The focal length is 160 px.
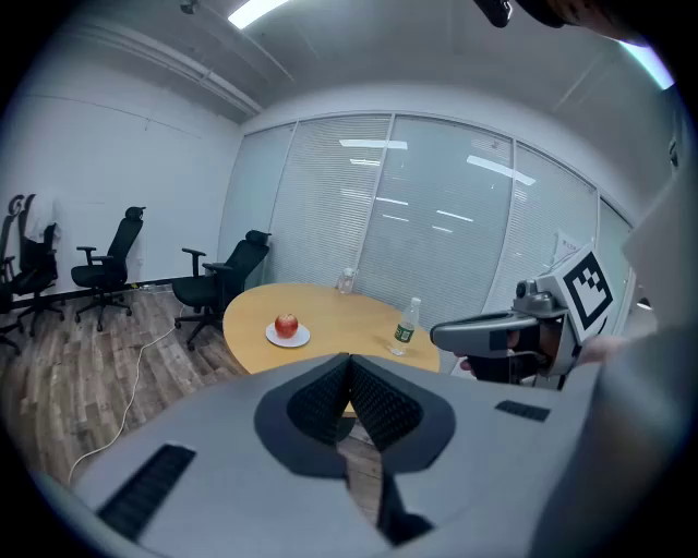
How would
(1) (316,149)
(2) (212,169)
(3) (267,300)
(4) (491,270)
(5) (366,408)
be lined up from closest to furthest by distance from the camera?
(5) (366,408)
(3) (267,300)
(4) (491,270)
(1) (316,149)
(2) (212,169)

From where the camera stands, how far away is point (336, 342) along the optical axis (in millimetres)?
566

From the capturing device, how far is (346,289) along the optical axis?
1150 millimetres

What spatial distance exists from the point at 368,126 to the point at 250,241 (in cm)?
165.3

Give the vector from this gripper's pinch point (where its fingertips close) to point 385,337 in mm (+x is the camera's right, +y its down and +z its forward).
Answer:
(149, 207, 570)

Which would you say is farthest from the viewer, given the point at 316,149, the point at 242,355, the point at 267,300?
the point at 316,149

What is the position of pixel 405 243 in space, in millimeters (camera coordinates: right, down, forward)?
(433, -263, 1223)

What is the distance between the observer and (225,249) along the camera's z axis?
2.038m

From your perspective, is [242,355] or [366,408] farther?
[242,355]

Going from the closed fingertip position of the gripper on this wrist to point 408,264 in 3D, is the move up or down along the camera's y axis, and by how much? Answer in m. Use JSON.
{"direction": "up", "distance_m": 0.155}

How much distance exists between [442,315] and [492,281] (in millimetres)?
471

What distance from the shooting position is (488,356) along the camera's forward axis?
121 mm

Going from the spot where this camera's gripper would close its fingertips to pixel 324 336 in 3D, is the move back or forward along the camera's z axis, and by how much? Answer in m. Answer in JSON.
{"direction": "forward", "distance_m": 0.478}

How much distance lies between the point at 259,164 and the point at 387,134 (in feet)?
5.258

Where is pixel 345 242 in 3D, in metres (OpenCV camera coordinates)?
(-0.036, -0.302, 1.400)

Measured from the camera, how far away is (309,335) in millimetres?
552

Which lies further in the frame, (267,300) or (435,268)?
(435,268)

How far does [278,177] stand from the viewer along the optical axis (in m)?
1.605

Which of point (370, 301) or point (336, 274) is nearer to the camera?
point (370, 301)

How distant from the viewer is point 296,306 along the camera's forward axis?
76.0 cm

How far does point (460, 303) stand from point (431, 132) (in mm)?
1455

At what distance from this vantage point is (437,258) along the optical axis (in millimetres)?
1149

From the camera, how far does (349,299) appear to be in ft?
3.517

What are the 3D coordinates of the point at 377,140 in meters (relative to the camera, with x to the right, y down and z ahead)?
(0.257, -1.237, 1.213)

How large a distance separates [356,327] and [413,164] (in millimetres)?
1325

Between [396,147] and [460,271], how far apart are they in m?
1.158

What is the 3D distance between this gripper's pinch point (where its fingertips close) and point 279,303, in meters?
0.719
